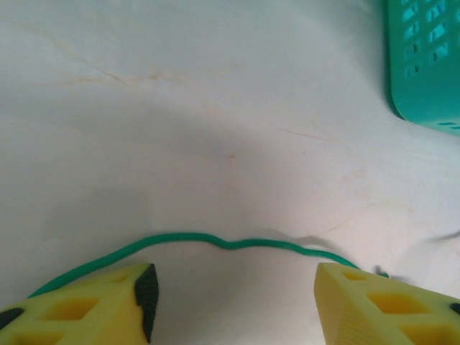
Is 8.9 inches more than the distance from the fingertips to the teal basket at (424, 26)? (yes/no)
Yes
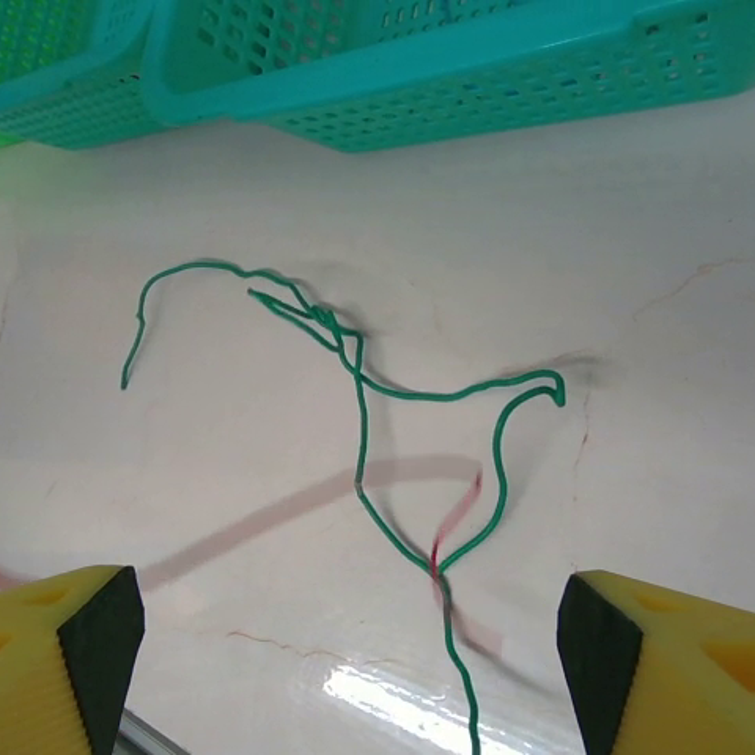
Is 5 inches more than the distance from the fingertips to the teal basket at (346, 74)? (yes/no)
No
